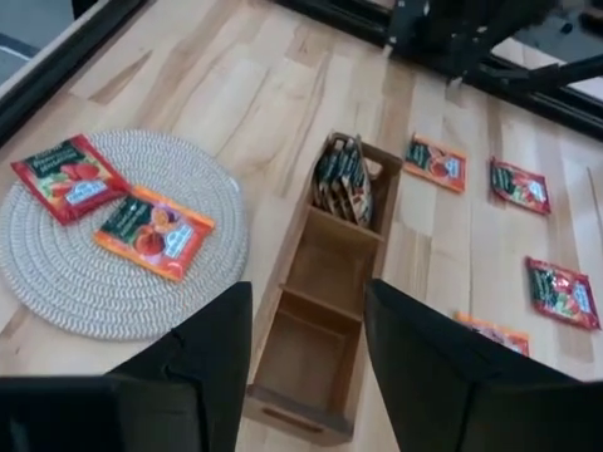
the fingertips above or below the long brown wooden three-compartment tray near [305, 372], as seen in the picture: Above.
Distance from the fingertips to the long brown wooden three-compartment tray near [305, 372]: 220 millimeters.
